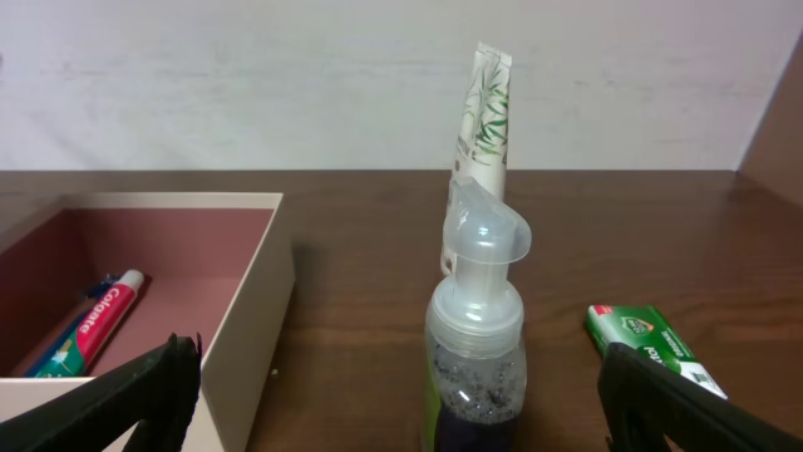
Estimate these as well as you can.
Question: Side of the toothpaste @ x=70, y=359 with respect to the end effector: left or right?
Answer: left

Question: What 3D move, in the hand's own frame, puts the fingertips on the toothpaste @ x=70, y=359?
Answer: left by 9.1 inches, down by 5.3 inches and forward by 5.7 inches

